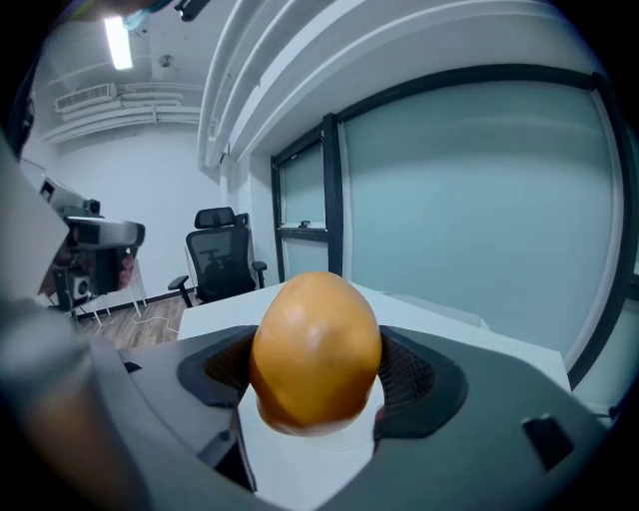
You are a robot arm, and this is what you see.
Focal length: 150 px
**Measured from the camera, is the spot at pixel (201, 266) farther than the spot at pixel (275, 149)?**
No.

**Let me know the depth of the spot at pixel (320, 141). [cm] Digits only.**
105.3

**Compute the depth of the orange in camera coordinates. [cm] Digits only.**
5.9

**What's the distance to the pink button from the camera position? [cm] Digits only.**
Can't see any pink button.

